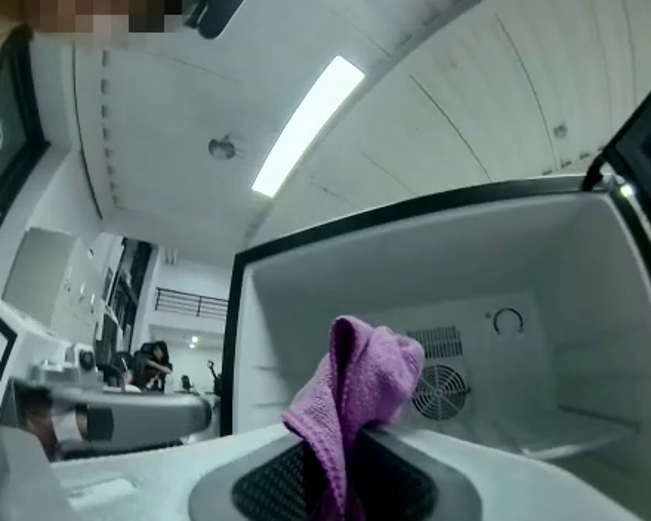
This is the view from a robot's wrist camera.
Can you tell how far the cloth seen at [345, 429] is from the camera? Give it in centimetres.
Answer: 7.7 centimetres
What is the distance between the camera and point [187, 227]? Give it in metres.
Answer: 2.595 metres
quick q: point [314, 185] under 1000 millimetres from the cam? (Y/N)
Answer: N
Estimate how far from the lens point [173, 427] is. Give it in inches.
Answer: 3.9 inches
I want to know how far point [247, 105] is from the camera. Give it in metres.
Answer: 1.445 metres
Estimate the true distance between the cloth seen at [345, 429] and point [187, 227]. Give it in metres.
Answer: 3.082 metres
